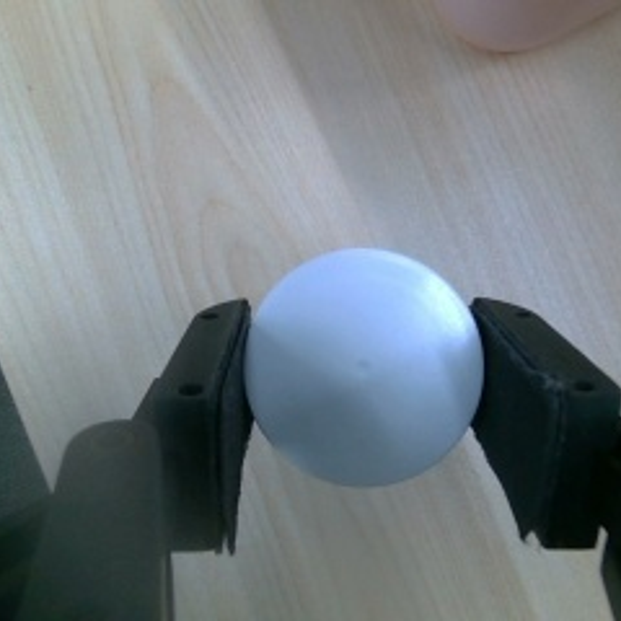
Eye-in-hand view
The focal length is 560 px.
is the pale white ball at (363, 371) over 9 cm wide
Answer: No.
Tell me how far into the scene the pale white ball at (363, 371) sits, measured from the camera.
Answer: 8.7 cm.
